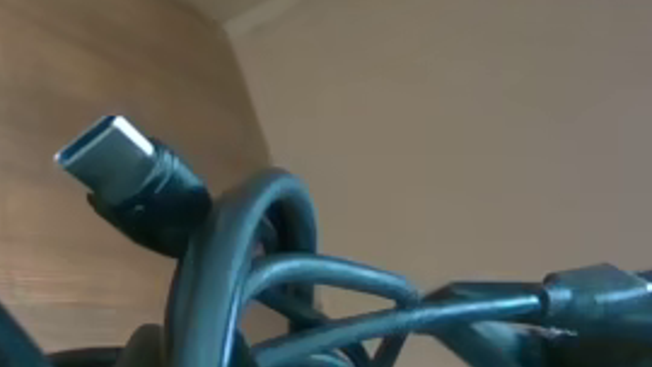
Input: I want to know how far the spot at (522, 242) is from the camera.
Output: 34.8 in.
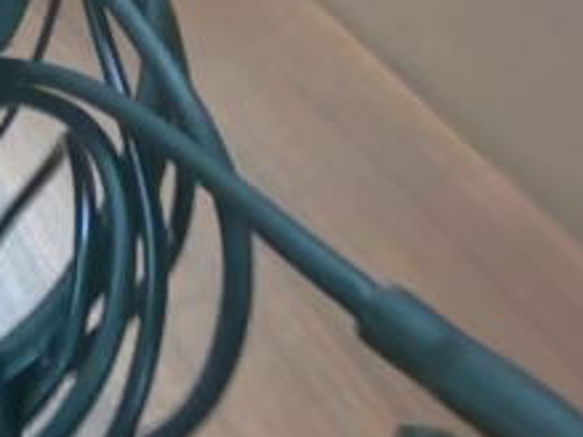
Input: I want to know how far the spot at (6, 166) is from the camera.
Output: 23.1 in.
